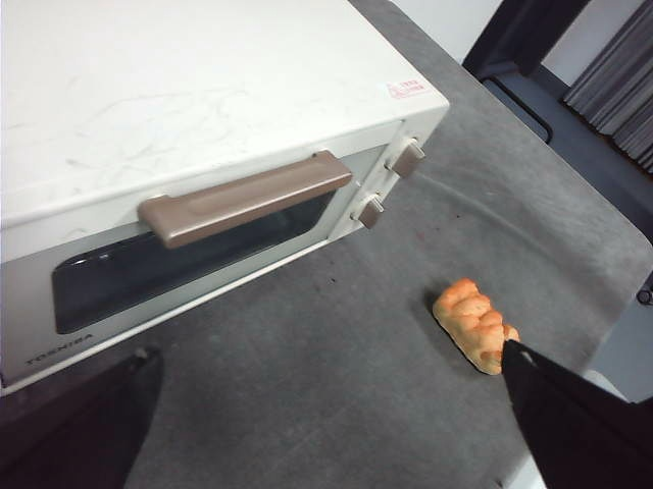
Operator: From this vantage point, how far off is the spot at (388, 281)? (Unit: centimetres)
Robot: Its depth is about 53 cm.
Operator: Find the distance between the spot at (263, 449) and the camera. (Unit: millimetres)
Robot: Maybe 369 mm.
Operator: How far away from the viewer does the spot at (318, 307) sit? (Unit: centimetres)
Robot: 47 cm, roughly.
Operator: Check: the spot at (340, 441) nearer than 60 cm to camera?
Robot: yes
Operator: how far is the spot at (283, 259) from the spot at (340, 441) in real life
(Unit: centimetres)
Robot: That's roughly 17 cm.
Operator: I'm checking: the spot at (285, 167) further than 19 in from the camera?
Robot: no
